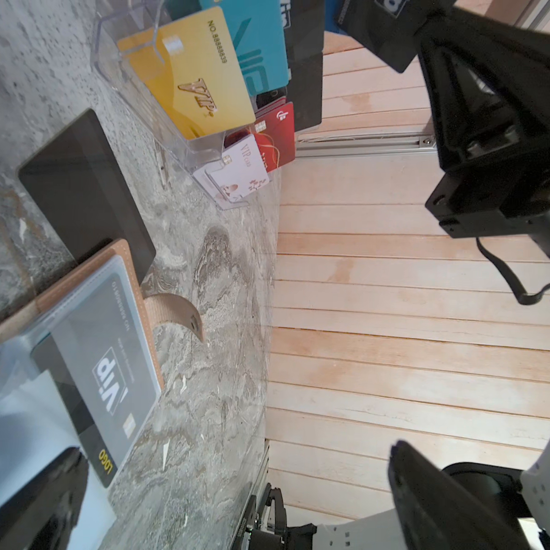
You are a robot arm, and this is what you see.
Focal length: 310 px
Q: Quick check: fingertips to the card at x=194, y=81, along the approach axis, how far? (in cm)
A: Roughly 14.7 cm
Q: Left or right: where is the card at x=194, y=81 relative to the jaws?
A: Left
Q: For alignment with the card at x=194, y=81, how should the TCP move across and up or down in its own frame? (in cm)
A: Left: 2.1 cm; up: 10.5 cm
